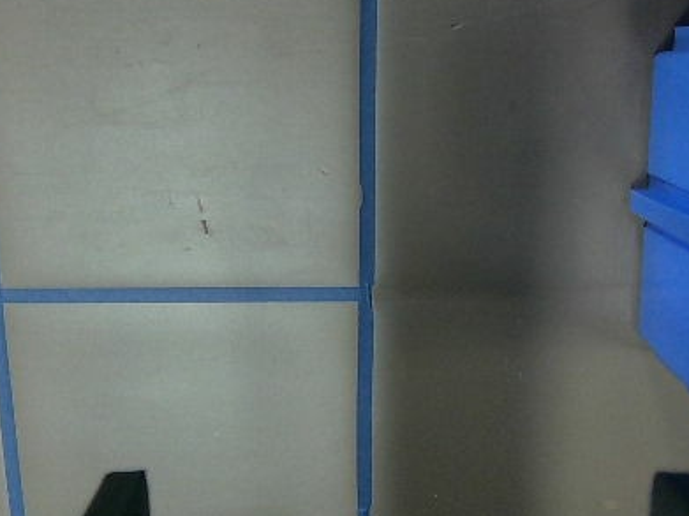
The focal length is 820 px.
Tell me how far into the scene the spot at pixel (217, 305) sits, measured from the camera. Give it in centimetres. Answer in a sentence.
The estimated depth of the spot at pixel (217, 305) from the camera is 52.1 cm.
Please compute the straight-line distance between the spot at pixel (217, 305) and the spot at pixel (462, 428). Give it in centimetres. Reply in plain English.
Straight-line distance, the spot at pixel (217, 305) to the spot at pixel (462, 428): 18.0 cm.
Give me the depth of the spot at pixel (501, 414). Give it in centimetres. Answer in a sentence.
The photo places the spot at pixel (501, 414) at a depth of 54.0 cm.
Guess how far the spot at pixel (462, 428) is from the lens. Give it in centimetres. Answer in a sentence.
The distance between the lens and the spot at pixel (462, 428) is 54.3 cm.
